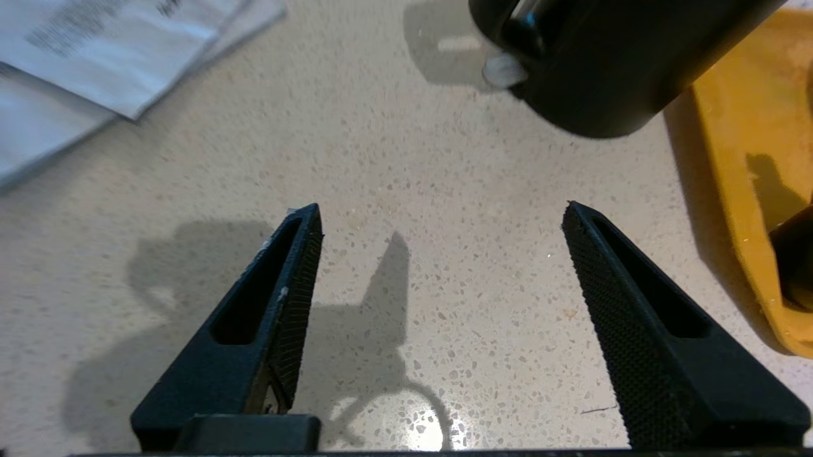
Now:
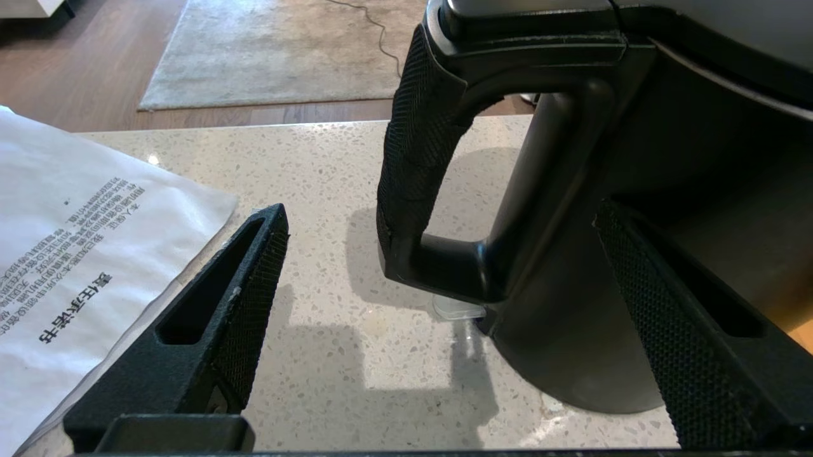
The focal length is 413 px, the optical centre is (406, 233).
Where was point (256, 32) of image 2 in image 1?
out of view
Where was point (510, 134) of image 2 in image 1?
out of view
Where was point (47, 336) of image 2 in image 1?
[165, 11]
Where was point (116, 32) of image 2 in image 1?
out of view
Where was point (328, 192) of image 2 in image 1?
out of view
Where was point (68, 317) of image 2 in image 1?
[178, 0]
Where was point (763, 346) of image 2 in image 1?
on the gripper
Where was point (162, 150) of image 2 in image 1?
out of view
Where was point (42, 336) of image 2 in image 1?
[160, 11]
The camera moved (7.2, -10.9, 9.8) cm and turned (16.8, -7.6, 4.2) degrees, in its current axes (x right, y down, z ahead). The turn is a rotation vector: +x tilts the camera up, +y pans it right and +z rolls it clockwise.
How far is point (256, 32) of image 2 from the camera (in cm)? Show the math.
In image 1: out of view, so can't triangulate
Depth by eye ≈ 192.1 cm
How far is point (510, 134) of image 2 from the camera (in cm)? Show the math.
In image 1: out of view, so can't triangulate
Depth by eye ≈ 33.7 cm
